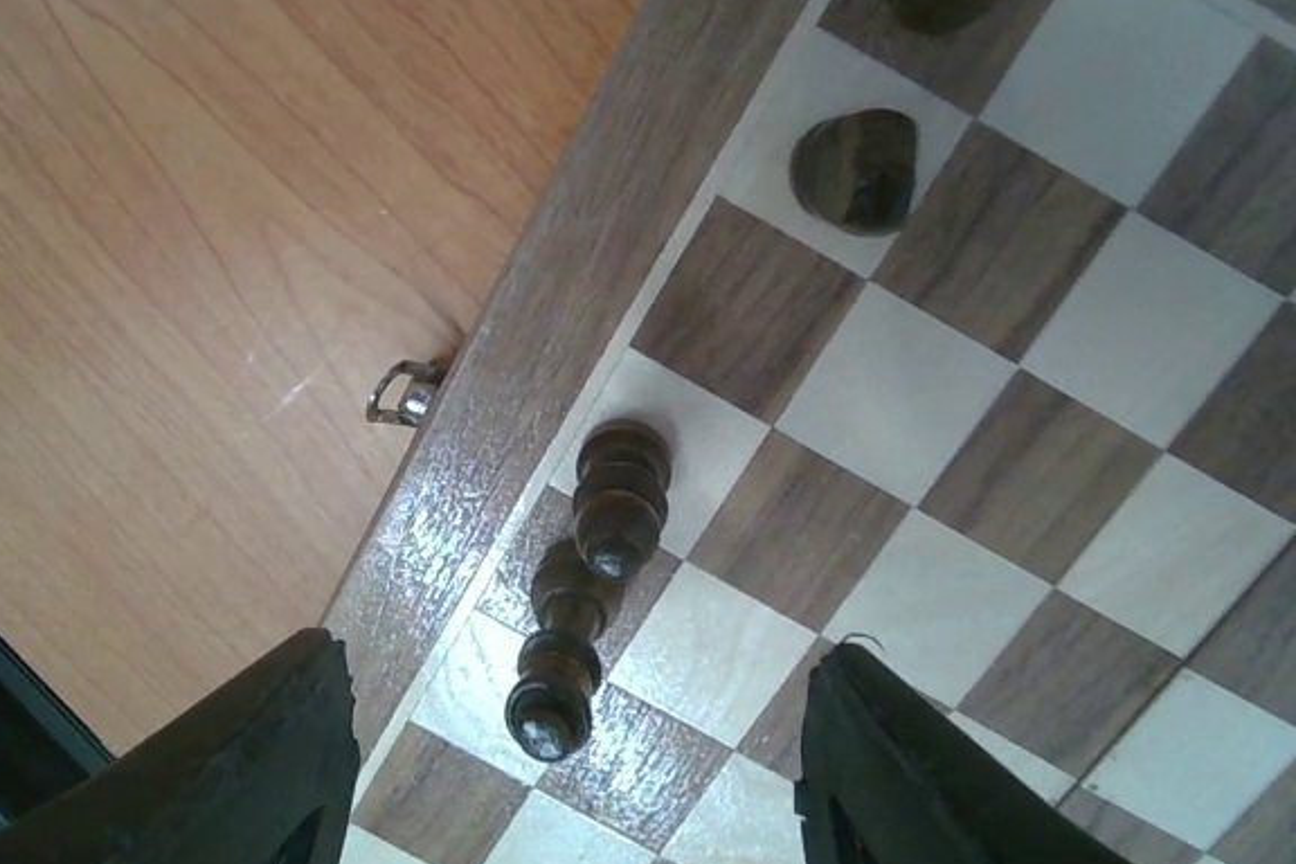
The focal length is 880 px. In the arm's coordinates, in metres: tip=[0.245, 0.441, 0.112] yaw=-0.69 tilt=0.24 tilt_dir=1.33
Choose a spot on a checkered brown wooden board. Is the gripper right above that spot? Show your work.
Checkered brown wooden board: at (988, 442)
Spot straight below the gripper: (609, 573)
Error right in the image ≈ 0.063 m
Error up in the image ≈ 0.009 m
Image right, in the arm's axes = (cos(yaw), sin(yaw)) = (cos(-0.69), sin(-0.69)) = (0.771, -0.637)
Image up, in the arm's axes = (-sin(yaw), cos(yaw)) = (0.637, 0.771)
Move = error right × image right + error up × image up = 0.063 × (0.771, -0.637) + 0.009 × (0.637, 0.771) = (0.054, -0.033) m
Goal = tip + move = (0.245, 0.441) + (0.054, -0.033) = (0.299, 0.408) m
Length of the move = √(0.054² + (-0.033)²) = 0.063 m
Lined up (within 0.02 m)? 0.063 ≥ 0.02, so no
